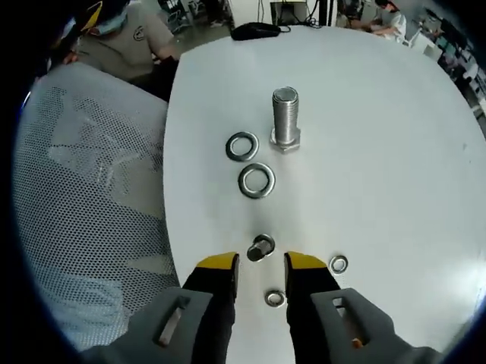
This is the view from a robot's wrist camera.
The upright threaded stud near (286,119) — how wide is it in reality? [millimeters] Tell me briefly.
About 19 mm across.

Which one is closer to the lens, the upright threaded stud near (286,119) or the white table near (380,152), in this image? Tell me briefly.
Should be the upright threaded stud.

